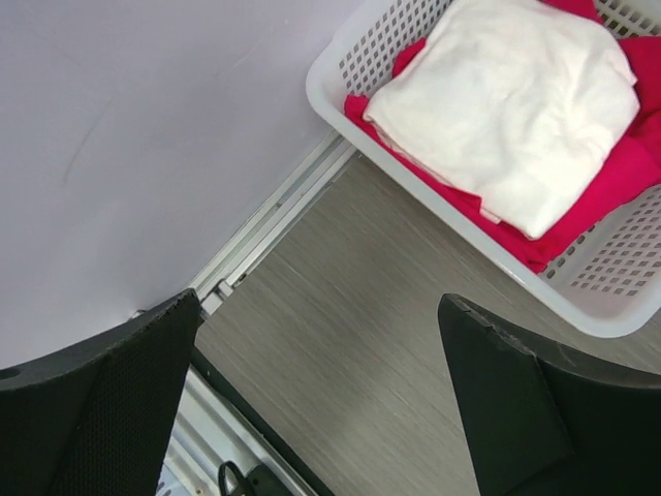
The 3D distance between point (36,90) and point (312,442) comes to 38 cm.
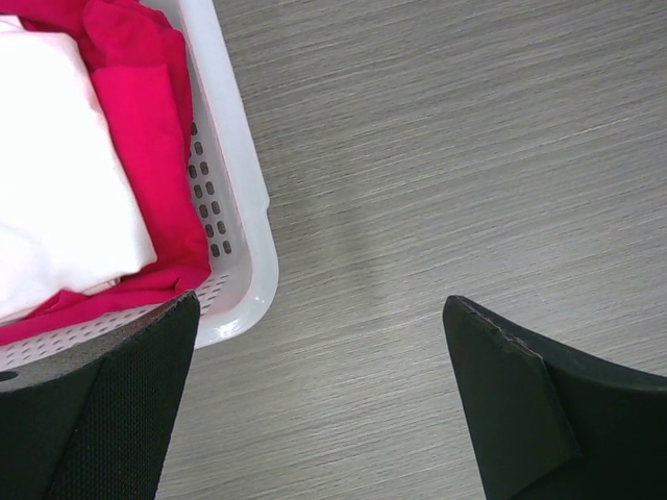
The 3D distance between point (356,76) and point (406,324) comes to 20 cm.
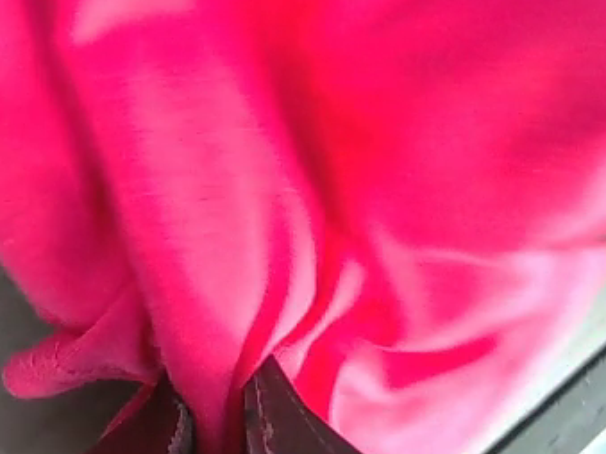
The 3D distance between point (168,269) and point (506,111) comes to 6 cm.
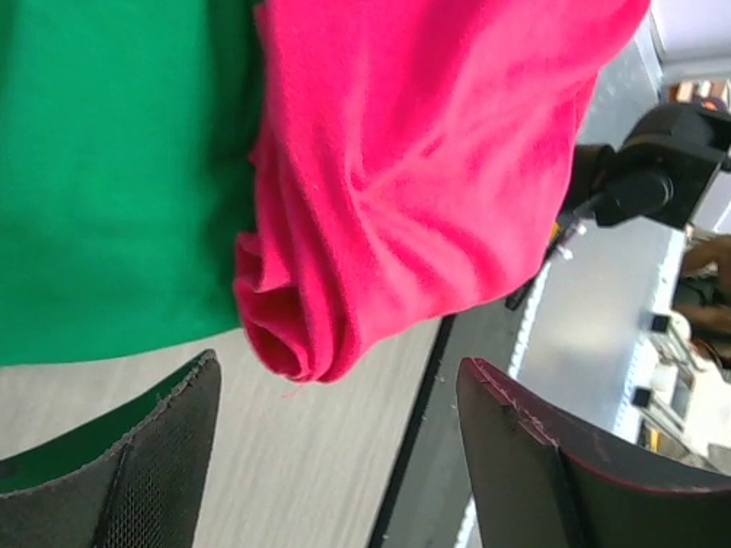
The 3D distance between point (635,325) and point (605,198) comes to 45 cm.
